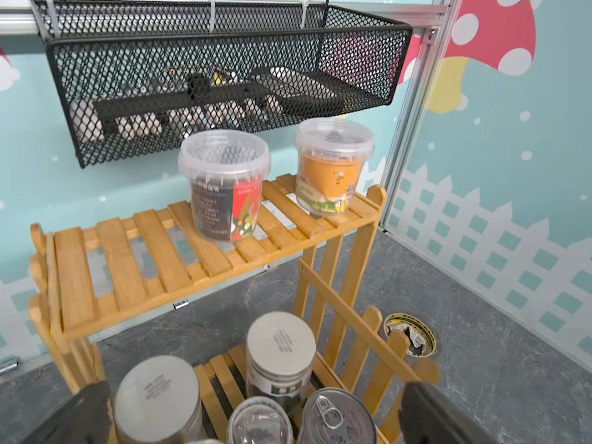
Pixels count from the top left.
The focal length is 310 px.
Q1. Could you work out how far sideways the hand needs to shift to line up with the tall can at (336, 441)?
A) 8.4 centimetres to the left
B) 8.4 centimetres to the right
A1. B) 8.4 centimetres to the right

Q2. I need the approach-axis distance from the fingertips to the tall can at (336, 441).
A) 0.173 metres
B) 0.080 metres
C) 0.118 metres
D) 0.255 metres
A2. C) 0.118 metres

